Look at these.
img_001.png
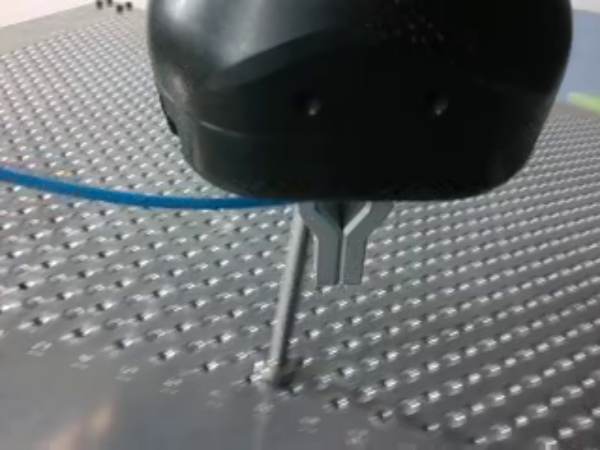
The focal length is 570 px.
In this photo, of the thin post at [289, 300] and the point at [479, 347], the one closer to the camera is the thin post at [289, 300].
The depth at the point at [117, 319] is 27 centimeters.
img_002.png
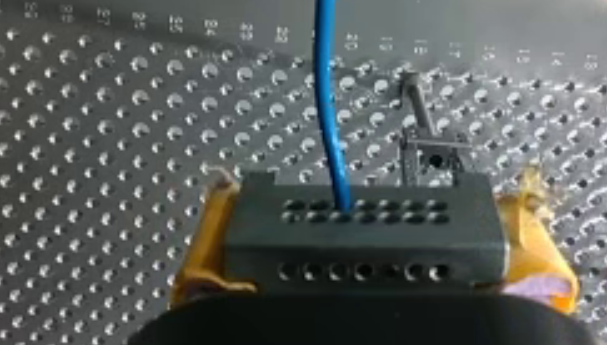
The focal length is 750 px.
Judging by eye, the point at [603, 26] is 42 centimeters from the camera.
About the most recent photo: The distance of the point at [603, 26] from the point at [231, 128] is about 22 centimeters.
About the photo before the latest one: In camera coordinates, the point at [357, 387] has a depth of 26 centimeters.
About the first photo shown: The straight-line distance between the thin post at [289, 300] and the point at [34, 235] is 17 centimeters.
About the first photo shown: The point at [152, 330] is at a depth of 27 centimeters.
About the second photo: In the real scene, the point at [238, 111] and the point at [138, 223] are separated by 10 centimeters, point to point.
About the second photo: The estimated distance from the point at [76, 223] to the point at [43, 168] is 4 centimeters.
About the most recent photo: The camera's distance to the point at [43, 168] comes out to 47 centimeters.
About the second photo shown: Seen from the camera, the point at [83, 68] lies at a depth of 44 centimeters.
